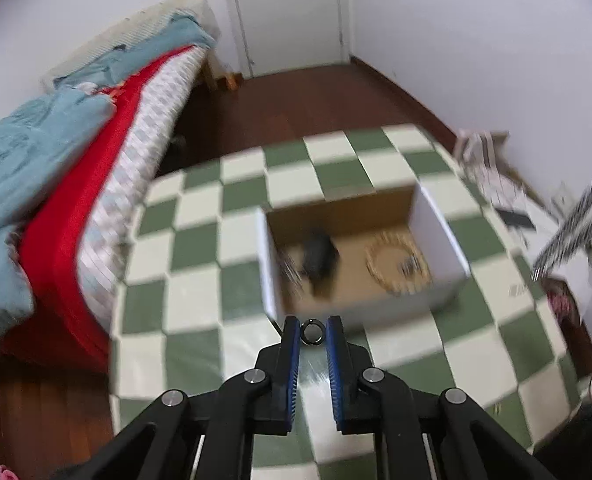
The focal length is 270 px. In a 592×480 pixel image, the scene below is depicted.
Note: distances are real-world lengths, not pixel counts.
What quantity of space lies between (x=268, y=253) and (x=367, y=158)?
0.265 m

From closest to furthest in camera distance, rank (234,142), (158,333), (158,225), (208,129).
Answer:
(158,333) < (158,225) < (234,142) < (208,129)

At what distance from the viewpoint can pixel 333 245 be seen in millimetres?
309

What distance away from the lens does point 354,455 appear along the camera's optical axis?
0.183 metres

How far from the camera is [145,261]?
34.8 centimetres

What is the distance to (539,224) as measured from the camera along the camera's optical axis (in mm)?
559

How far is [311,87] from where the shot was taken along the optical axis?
1.670m

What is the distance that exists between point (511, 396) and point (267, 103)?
1.787 m

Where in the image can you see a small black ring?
(311, 331)

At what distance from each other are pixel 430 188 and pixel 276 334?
11.79 inches

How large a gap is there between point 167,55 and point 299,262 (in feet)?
5.421

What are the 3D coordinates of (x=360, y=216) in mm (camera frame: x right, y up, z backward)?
(73, 28, -301)

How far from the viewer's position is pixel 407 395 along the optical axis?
62 millimetres

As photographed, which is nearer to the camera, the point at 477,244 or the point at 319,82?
the point at 477,244

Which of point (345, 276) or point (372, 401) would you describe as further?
point (345, 276)

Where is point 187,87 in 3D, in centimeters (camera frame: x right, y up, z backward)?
(-48.2, 67.5, -97.7)

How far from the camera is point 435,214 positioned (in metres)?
0.247

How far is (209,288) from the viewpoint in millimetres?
309
